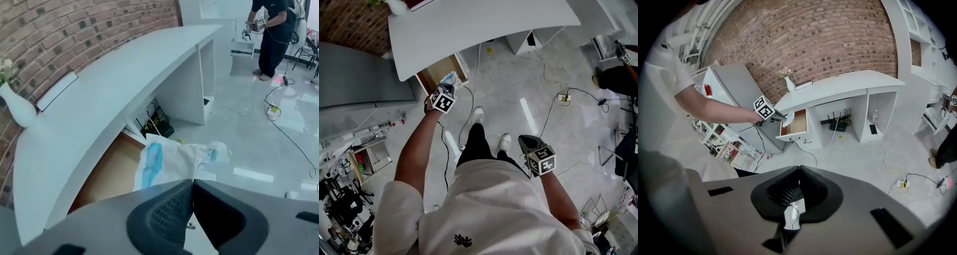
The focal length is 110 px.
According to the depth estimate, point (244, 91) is 1.188 meters from the camera.
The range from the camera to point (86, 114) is 0.295 meters.
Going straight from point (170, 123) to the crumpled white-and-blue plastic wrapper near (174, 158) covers 1.143 meters.
